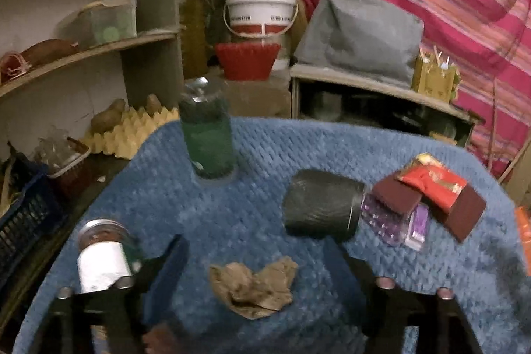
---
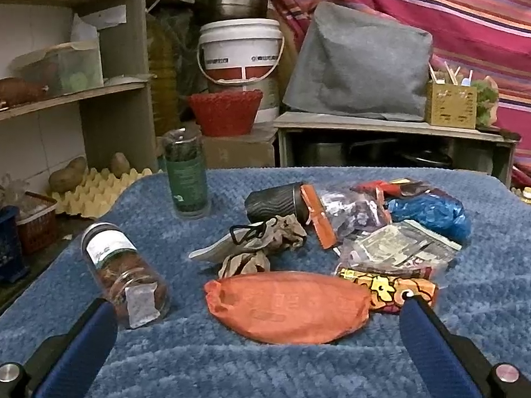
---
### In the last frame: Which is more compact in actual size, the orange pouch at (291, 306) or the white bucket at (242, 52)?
The orange pouch

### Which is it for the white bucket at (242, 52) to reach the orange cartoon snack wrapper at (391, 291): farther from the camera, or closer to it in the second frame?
Closer

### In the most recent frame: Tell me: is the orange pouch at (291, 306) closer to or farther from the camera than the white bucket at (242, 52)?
Closer

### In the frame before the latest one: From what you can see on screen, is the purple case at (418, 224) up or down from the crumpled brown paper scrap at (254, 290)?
Up

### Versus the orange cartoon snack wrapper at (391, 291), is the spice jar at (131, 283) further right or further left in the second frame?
Left

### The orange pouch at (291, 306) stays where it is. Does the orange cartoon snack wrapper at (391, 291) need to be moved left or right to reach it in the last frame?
Left

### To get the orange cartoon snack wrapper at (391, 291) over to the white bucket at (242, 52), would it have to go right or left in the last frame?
Left

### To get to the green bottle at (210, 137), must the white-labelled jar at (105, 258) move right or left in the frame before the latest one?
Right

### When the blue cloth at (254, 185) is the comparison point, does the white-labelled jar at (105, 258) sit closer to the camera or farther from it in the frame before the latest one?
Closer

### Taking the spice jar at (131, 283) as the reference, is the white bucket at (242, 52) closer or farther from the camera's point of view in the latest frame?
Farther

